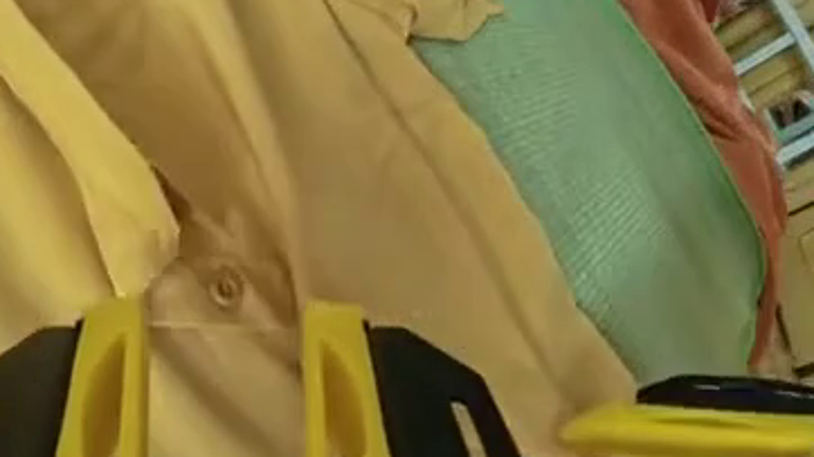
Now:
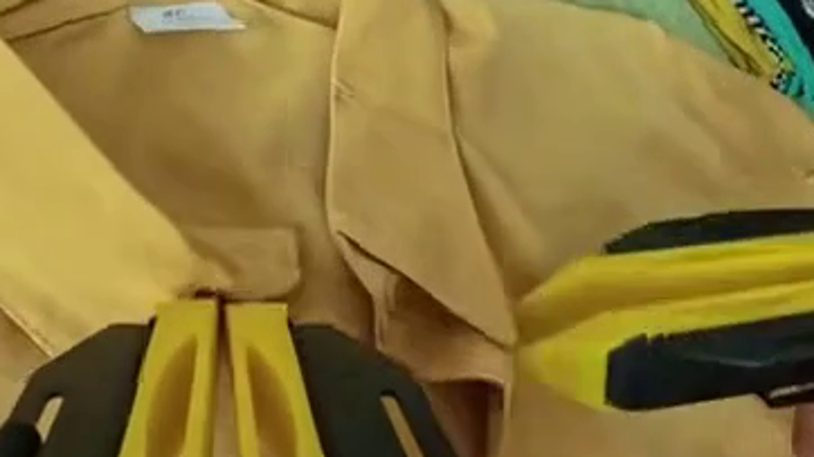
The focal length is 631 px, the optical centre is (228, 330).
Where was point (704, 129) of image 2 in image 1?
out of view
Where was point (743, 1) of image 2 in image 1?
out of view
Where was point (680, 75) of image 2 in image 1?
out of view
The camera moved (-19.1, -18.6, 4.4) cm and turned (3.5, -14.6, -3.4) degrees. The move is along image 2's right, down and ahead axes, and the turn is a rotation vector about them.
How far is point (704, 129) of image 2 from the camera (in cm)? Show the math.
Same point in image 1: out of view, so can't triangulate
Depth by eye ≈ 38.0 cm
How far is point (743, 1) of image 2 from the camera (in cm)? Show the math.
Same point in image 1: out of view, so can't triangulate
Depth by eye ≈ 44.9 cm
